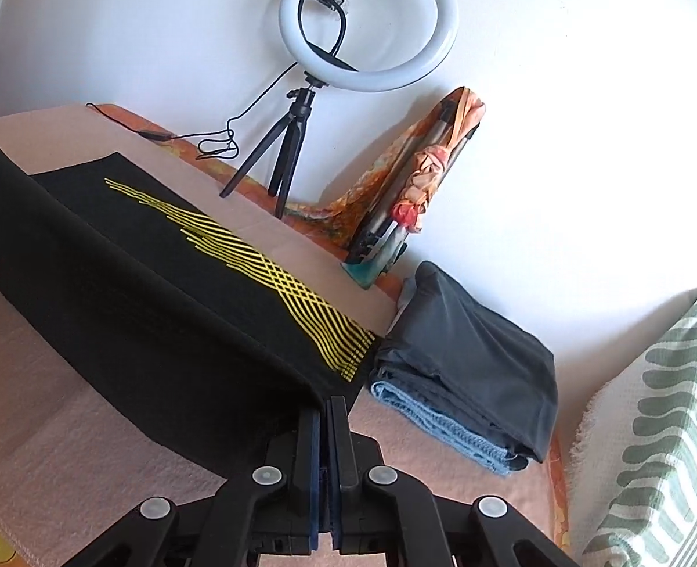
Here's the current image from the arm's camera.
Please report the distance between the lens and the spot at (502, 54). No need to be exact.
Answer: 45 cm
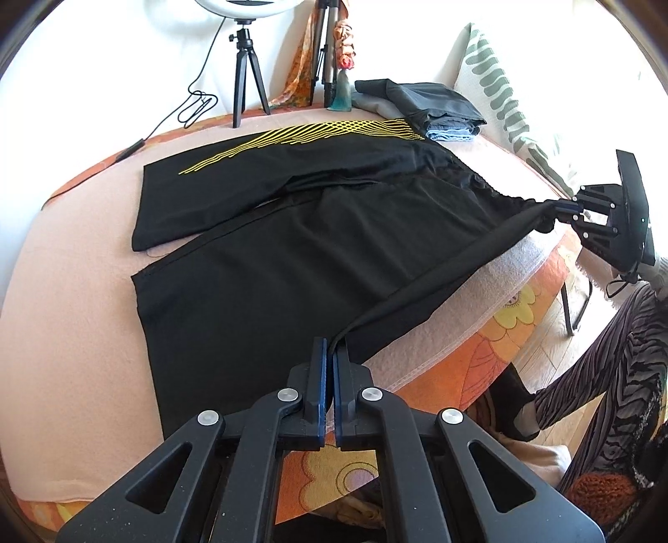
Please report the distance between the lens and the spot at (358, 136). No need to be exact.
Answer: 38 cm
